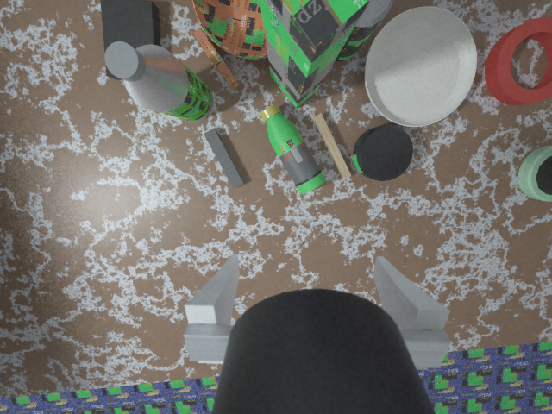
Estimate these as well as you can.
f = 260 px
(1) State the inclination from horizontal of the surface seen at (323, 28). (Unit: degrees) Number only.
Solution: 0
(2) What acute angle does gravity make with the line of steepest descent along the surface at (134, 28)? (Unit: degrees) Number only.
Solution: 90
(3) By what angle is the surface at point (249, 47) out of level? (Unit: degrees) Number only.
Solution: 34
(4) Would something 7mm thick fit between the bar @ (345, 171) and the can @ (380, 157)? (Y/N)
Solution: Y
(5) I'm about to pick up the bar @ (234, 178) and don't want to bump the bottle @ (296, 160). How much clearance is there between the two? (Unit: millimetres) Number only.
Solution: 70
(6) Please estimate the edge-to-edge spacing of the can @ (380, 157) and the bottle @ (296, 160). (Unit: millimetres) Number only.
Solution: 54
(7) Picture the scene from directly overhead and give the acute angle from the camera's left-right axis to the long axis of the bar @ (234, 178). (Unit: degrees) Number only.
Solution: 63
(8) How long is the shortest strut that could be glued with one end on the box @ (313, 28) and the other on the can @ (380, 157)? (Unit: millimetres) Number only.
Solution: 99
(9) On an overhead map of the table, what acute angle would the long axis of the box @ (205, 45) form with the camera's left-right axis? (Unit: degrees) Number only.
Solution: 53
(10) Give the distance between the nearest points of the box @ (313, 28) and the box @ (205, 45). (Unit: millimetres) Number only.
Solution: 49
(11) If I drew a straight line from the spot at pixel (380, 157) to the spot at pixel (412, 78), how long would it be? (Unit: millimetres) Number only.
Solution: 132
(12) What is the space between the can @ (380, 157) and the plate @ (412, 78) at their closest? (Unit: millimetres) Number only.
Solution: 6
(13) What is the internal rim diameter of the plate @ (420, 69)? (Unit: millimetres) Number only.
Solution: 160
